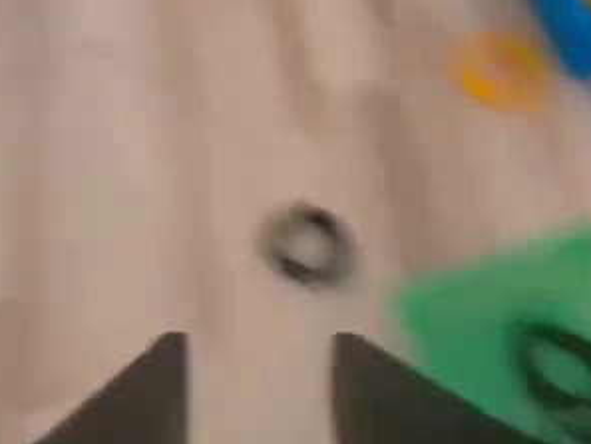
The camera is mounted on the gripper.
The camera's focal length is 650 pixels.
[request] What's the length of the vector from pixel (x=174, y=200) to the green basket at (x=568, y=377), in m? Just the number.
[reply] 0.251
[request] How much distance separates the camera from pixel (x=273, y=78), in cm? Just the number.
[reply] 46.0
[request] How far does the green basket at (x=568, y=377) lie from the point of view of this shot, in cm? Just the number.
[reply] 35.5
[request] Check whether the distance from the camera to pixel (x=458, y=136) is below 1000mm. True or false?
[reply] true
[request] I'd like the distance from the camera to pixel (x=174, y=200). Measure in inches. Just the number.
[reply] 16.7
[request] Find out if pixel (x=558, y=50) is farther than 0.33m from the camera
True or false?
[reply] true
